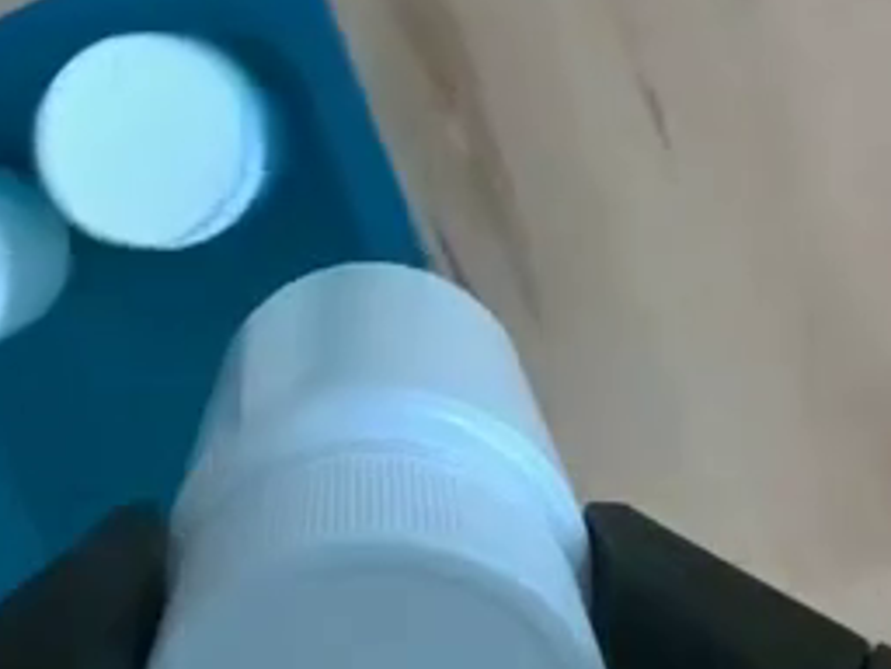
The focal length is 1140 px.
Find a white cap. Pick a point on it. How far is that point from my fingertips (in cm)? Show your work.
Where the fingertips would meet: pixel (399, 567), depth ≈ 10.9 cm
White cap: pixel (151, 123), depth ≈ 19.1 cm
Forward = object depth - fingertip depth = 19.1 - 10.9 = 8.2 cm
Right of the fingertips ≈ -3.4 cm
Down from the fingertips ≈ -6.1 cm
Total distance = √(forward² + right² + down²) = √(8.2² + (-3.4)² + (-6.1)²) = 10.8 cm
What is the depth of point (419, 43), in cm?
25.5
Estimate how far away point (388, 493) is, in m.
0.083
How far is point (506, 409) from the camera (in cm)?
10.3
